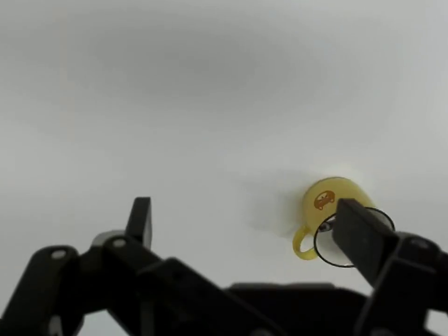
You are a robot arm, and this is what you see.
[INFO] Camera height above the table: 435 mm
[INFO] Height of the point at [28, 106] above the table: 0 mm
